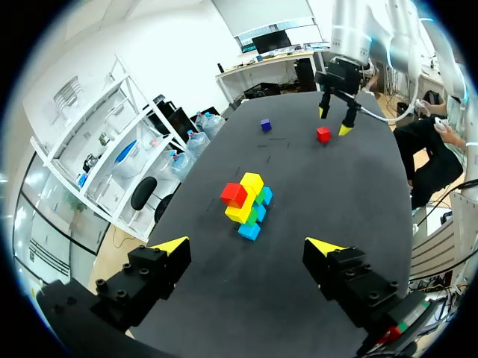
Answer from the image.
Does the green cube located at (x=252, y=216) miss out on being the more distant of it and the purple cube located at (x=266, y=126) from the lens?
yes

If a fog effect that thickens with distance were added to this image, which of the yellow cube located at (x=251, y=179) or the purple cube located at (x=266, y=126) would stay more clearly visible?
the yellow cube

